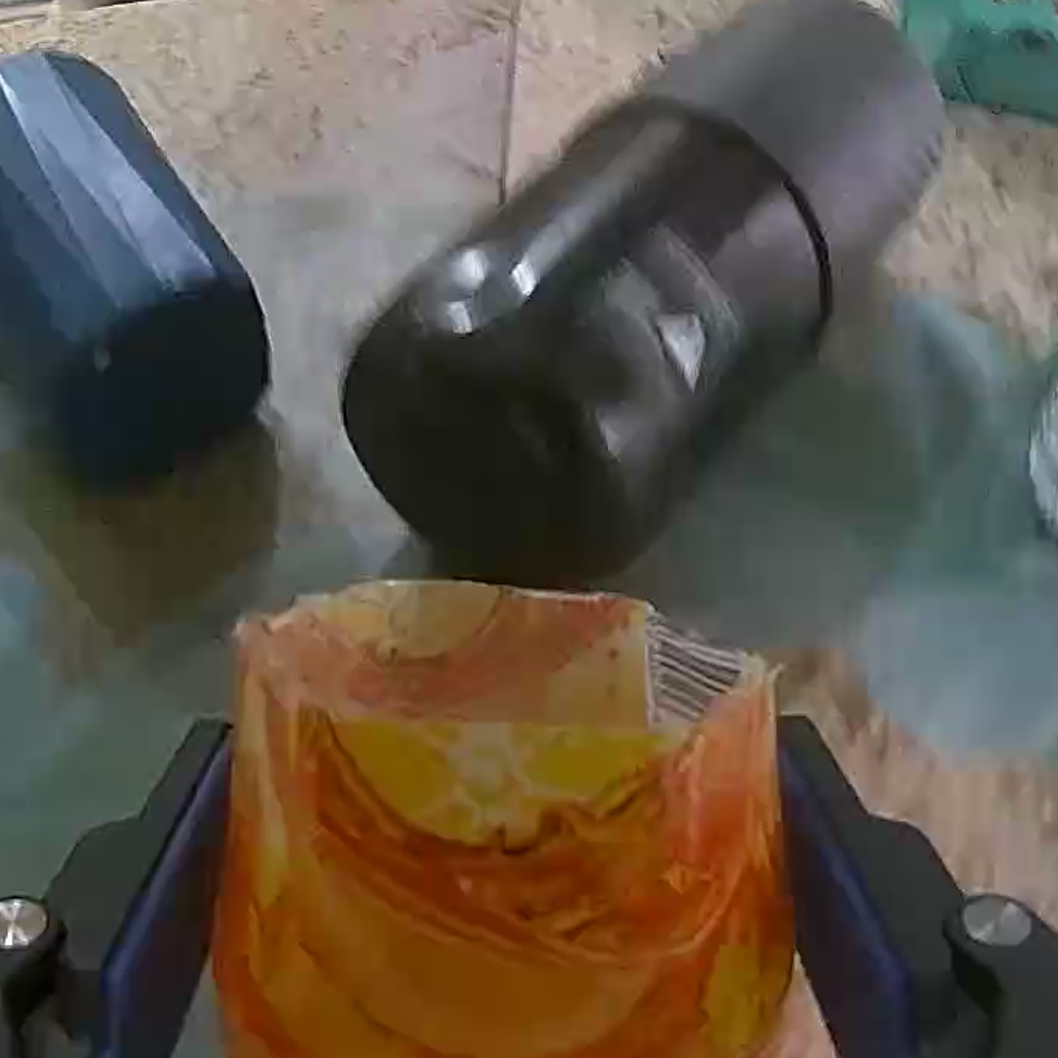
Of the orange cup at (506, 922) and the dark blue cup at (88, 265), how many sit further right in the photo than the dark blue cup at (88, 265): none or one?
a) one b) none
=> a
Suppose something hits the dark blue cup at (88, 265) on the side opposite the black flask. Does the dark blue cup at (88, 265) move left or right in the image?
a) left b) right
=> b
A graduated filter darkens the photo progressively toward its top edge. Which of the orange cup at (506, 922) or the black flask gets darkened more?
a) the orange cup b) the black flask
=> b
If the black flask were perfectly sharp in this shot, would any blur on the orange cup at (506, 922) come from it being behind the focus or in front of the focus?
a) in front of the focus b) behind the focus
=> a
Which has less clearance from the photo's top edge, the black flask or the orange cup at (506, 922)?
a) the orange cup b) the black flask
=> b
